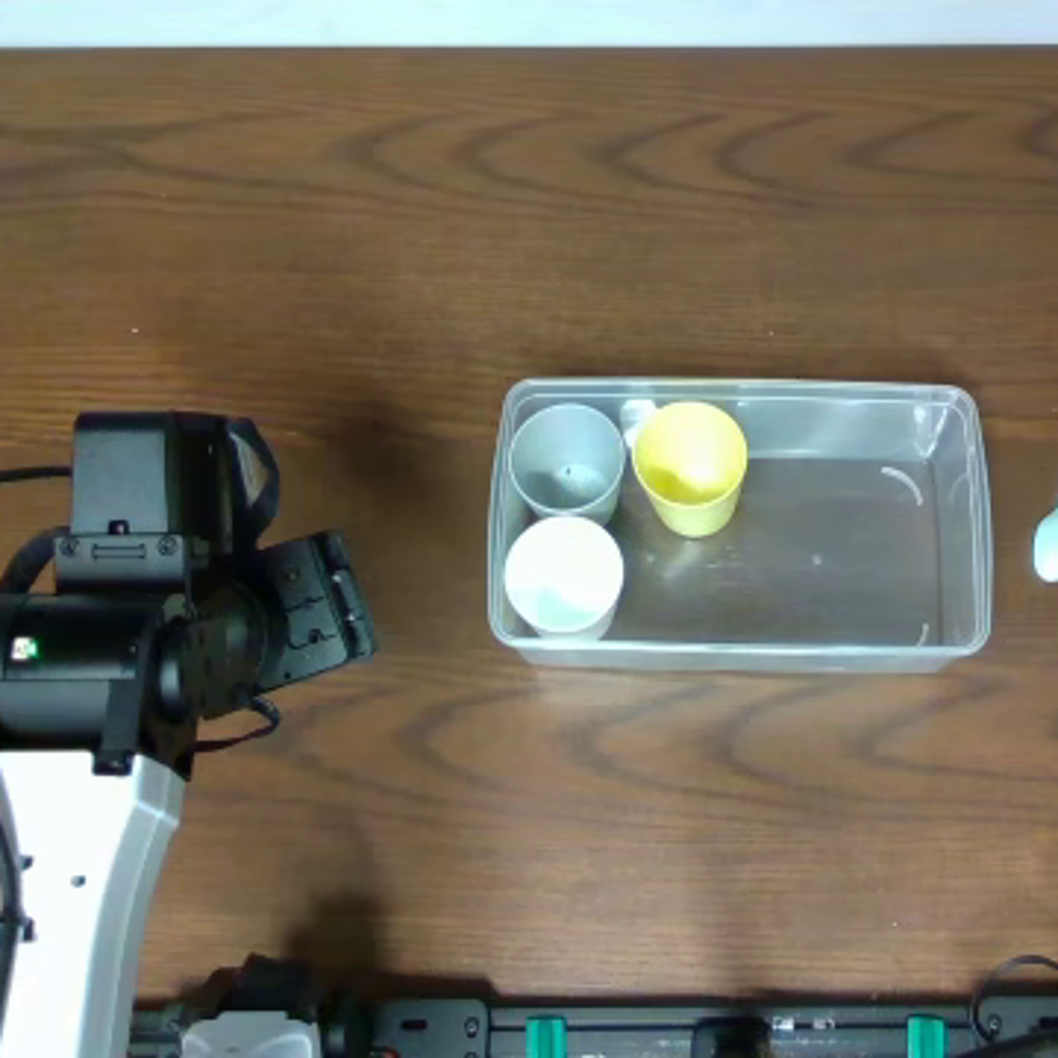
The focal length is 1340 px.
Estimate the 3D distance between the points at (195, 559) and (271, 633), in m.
0.08
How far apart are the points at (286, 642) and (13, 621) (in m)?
0.18
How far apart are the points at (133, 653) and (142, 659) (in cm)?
0.4
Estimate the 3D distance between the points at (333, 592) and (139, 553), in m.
0.15
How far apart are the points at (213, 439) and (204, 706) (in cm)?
11.7
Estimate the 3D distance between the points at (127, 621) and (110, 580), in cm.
5.9
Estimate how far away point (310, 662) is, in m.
0.64
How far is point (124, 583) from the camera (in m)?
0.51
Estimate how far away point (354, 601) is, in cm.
65.7
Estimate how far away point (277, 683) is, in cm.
63.8
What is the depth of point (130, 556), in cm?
51.4
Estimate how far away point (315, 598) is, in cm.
63.7
